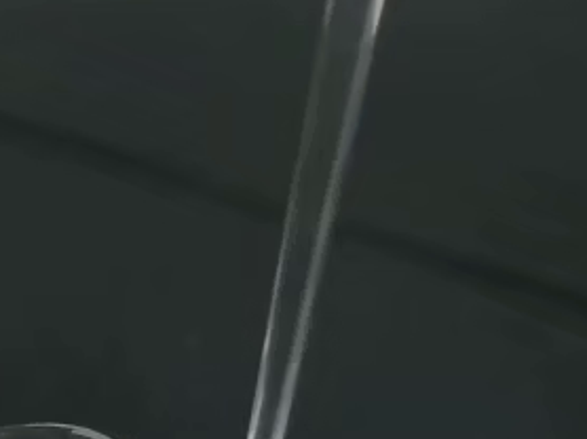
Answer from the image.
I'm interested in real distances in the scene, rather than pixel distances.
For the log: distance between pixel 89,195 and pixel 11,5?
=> 171 millimeters.
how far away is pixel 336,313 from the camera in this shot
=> 574 millimeters.
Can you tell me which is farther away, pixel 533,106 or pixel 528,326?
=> Pixel 533,106.
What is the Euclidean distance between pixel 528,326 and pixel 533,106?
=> 168 millimeters.
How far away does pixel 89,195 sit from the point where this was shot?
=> 623 millimeters.
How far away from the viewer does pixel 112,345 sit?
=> 553 millimeters.
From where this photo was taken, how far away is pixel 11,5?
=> 740 millimeters.
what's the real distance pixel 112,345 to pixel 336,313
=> 99 millimeters.
